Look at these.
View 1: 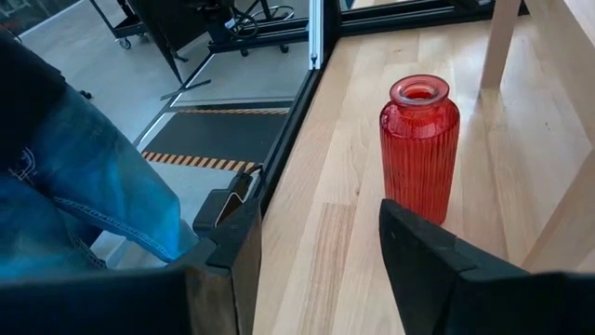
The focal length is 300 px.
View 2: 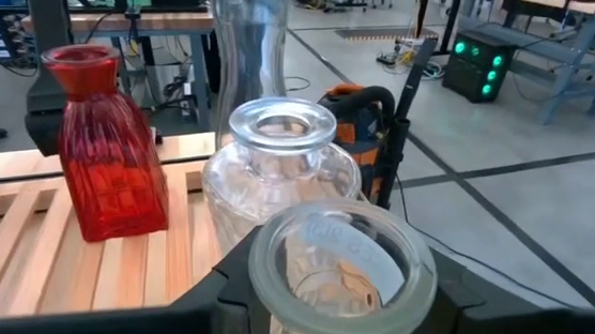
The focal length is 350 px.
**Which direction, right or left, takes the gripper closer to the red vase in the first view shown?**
right

